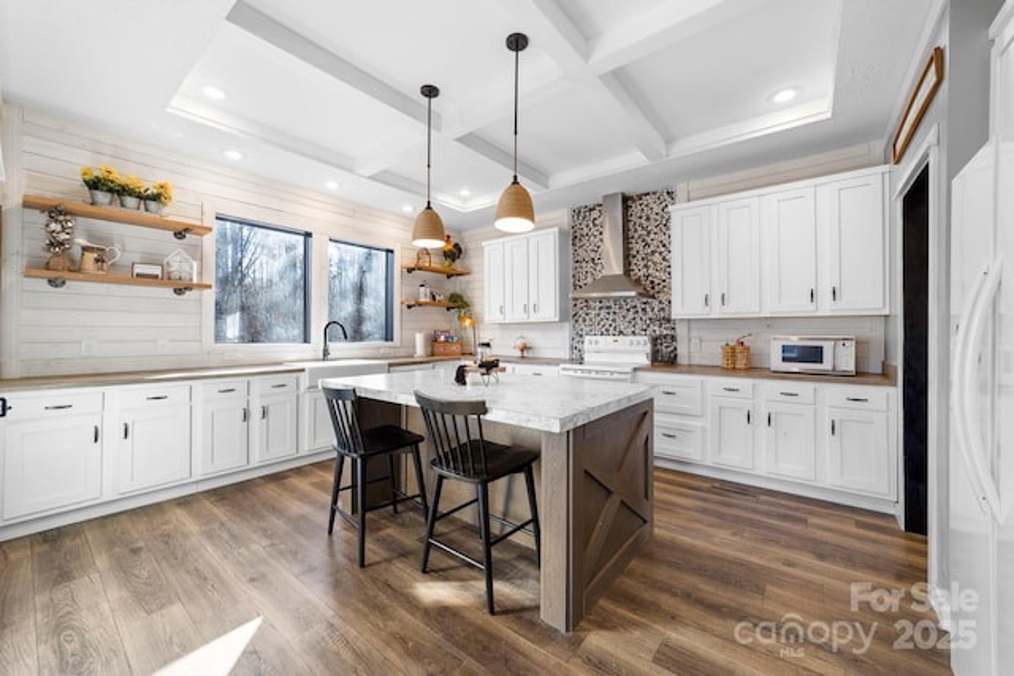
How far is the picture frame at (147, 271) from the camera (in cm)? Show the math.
Opposite edges: (131, 270), (163, 271)
Real size ~ 25.3 cm
Apparent size = sqrt((163 - 131)**2 + (271 - 270)**2) = 32 px
Focal length ~ 430 px
Distance from the camera = focal length * real size / apparent size = 430 * 25.3 / 32 = 340.0 cm
